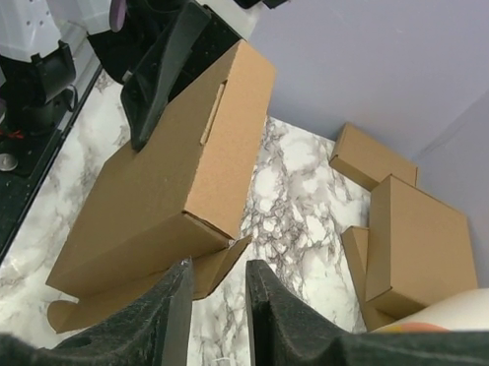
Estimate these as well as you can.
**Question:** Can you confirm the jaws are lined up with the paper box at <164, 206> to within 0.6 in? Yes or no?
**Answer:** No

**Question:** would 3 in of forward travel leave the gripper short of the paper box at <164, 206>
Yes or no?
**Answer:** No

